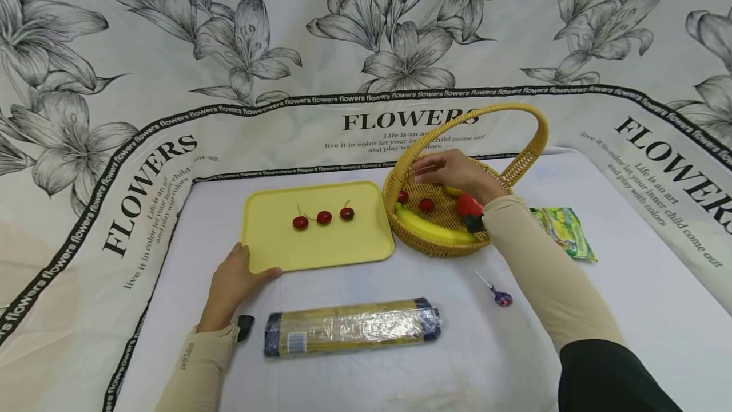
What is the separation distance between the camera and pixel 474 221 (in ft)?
1.54

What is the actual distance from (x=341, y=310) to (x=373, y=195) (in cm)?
27.6

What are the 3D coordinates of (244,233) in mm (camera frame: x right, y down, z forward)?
(-231, 65, 574)

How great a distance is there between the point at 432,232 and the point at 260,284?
328 millimetres

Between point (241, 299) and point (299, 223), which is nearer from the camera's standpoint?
point (241, 299)

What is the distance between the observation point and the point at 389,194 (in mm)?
484

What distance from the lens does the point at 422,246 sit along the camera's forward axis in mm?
511

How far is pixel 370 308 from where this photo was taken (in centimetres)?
46.5

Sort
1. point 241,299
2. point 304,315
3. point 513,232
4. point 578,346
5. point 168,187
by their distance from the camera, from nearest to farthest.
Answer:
point 578,346 < point 513,232 < point 241,299 < point 304,315 < point 168,187

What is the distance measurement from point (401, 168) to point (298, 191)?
0.944ft

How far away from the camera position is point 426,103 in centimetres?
58.2

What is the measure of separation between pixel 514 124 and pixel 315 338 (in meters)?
0.64

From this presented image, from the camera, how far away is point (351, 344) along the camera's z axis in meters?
0.43

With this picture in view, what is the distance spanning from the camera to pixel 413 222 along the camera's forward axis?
1.764ft

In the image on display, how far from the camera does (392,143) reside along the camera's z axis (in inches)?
25.88

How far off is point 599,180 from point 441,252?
0.49 m

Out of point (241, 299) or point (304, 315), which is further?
point (304, 315)

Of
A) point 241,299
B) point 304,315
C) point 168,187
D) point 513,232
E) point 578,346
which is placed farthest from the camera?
point 168,187

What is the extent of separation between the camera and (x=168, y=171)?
57.9 cm

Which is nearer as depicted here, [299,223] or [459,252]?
[459,252]

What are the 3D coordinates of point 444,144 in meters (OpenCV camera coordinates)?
(0.219, -0.166, 0.675)

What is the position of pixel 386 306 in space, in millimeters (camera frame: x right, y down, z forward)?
(54, 189, 464)

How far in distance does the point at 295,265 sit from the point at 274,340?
0.15 m
